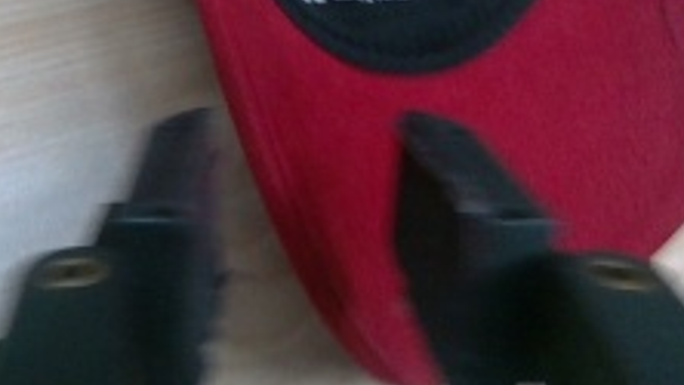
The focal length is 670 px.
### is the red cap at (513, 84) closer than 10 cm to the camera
No

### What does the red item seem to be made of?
It seems to be made of fabric.

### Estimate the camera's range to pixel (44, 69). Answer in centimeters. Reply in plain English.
Pixel (44, 69) has a depth from the camera of 17.4 cm.

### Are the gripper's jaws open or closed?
They are open

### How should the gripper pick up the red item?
Pinch it gently by its edge

